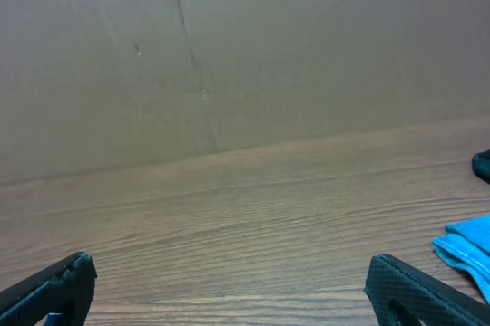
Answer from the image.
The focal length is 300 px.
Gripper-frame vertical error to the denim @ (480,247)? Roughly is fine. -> You'd move 11 cm down.
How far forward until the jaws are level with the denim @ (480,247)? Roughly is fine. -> The denim @ (480,247): 14 cm.
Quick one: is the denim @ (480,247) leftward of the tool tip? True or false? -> false
